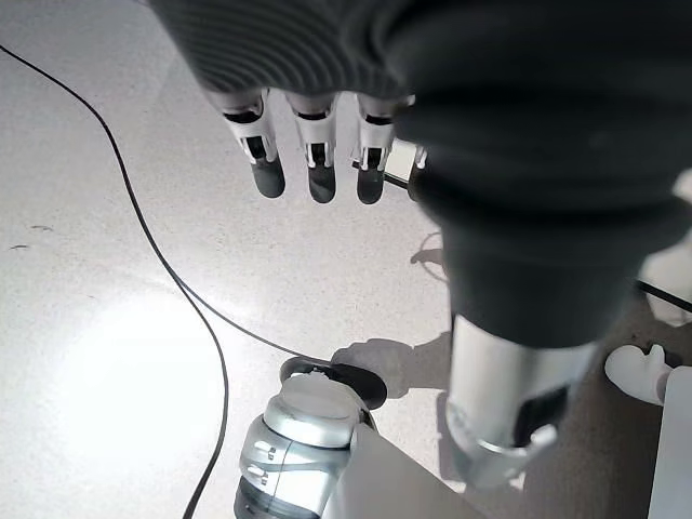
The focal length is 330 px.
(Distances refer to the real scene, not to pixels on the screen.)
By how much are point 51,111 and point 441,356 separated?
0.908 meters

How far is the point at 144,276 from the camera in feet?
2.014

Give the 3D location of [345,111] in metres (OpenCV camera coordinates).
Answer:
(0.010, -0.367, 0.702)

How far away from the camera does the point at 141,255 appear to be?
2.034ft

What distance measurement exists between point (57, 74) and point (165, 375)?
0.653 meters

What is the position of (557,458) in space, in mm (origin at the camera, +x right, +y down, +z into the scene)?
(412, 331, 632)

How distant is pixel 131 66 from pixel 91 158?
212 millimetres

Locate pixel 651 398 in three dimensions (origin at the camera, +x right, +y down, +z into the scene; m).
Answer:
(0.554, 0.202, 0.591)

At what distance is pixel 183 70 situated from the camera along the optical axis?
0.683 meters

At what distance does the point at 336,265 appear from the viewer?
64.4 cm

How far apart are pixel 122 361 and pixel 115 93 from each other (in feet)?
1.747

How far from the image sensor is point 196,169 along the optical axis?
0.652 m

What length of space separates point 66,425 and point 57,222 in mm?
367

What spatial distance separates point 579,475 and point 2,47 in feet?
4.716

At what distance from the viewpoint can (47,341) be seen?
588 mm

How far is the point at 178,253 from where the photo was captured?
0.626m

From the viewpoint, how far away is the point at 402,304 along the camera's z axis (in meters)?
0.647

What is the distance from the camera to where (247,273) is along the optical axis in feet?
2.056
